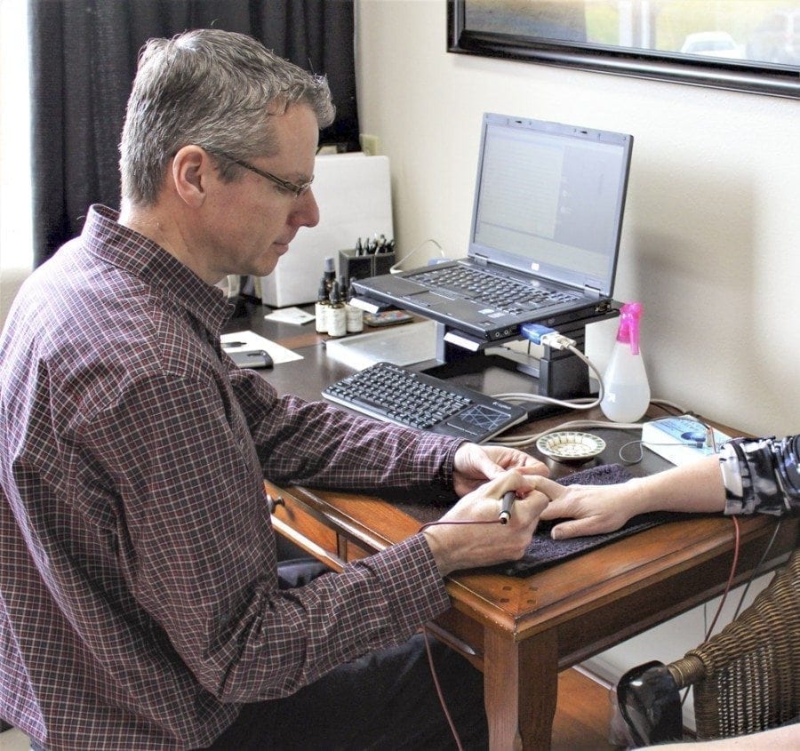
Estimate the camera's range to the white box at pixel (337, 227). 293.8 cm.
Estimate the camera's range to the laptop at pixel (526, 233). 252.1 cm.
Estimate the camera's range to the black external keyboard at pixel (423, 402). 231.0 cm.
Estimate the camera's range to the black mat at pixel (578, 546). 195.0 cm.
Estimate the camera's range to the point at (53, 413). 177.6 cm.
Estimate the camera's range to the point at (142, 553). 177.6 cm.
